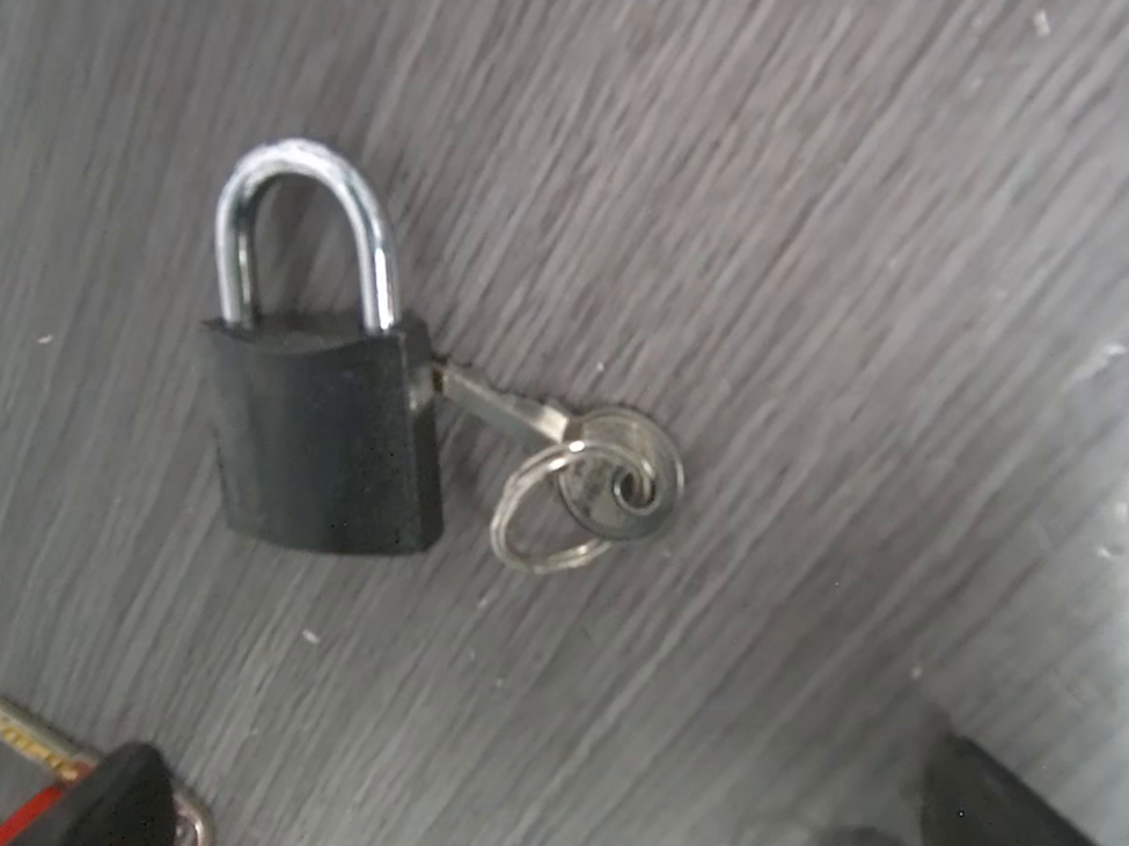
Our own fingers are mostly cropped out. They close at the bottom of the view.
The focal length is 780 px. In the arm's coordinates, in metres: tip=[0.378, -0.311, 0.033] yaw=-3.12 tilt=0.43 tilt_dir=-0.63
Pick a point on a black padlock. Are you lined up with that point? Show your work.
Black padlock: pixel (329, 455)
Where the gripper would land: (577, 703)
Gap right in the image ≈ -0.029 m
Gap up in the image ≈ 0.037 m
Image right, in the arm's axes = (cos(yaw), sin(yaw)) = (cos(-3.12), sin(-3.12)) = (-1.000, -0.022)
Image up, in the arm's axes = (-sin(yaw), cos(yaw)) = (0.022, -1.000)
Move = gap right × image right + gap up × image up = -0.029 × (-1.000, -0.022) + 0.037 × (0.022, -1.000) = (0.030, -0.036) m
Target = tip + move = (0.378, -0.311) + (0.030, -0.036) = (0.408, -0.347) m
Distance to move = √(0.030² + (-0.036)²) = 0.047 m
Lined up (within 0.02 m)? 0.047 ≥ 0.02, so no
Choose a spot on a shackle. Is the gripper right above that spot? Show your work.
Shackle: pixel (298, 156)
Where the gripper would land: (577, 703)
Gap right in the image ≈ -0.033 m
Gap up in the image ≈ 0.072 m
Image right, in the arm's axes = (cos(yaw), sin(yaw)) = (cos(-3.12), sin(-3.12)) = (-1.000, -0.022)
Image up, in the arm's axes = (-sin(yaw), cos(yaw)) = (0.022, -1.000)
Move = gap right × image right + gap up × image up = -0.033 × (-1.000, -0.022) + 0.072 × (0.022, -1.000) = (0.035, -0.071) m
Target = tip + move = (0.378, -0.311) + (0.035, -0.071) = (0.413, -0.382) m
Distance to move = √(0.035² + (-0.071)²) = 0.079 m
Lined up (within 0.02 m)? 0.079 ≥ 0.02, so no
